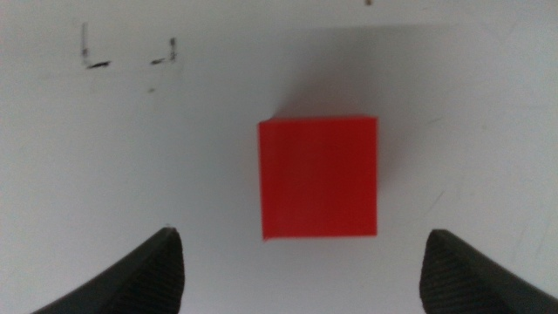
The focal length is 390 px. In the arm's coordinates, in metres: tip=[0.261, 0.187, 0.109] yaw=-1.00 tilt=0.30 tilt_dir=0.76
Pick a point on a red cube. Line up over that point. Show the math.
Red cube: at (320, 178)
Going straight down, the gripper lands at: (299, 226)
Error right in the picture ~ 0.009 m
Error up in the picture ~ 0.021 m
Picture right, in the arm's axes = (cos(yaw), sin(yaw)) = (cos(-1.00), sin(-1.00)) = (0.540, -0.841)
Picture up, in the arm's axes = (-sin(yaw), cos(yaw)) = (0.841, 0.540)
Move = error right * picture right + error up * picture up = 0.009 * (0.540, -0.841) + 0.021 * (0.841, 0.540) = (0.023, 0.004) m
Target = tip + move = (0.261, 0.187) + (0.023, 0.004) = (0.284, 0.191) m
Length of the move = sqrt(0.023**2 + 0.004**2) = 0.023 m
Already lined up (within 0.02 m)? 0.023 >= 0.02, so no
